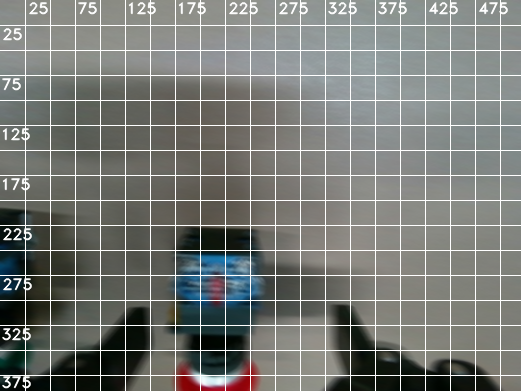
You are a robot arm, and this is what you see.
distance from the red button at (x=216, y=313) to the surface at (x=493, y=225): 0.143m
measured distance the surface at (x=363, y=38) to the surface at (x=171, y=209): 0.112m
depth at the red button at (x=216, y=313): 0.134m
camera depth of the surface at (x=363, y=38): 0.130m
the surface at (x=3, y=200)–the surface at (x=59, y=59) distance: 0.070m
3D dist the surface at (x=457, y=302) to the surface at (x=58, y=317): 0.214m
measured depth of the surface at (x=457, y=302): 0.171m
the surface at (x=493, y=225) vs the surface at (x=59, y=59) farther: the surface at (x=493, y=225)
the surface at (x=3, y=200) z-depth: 0.144m
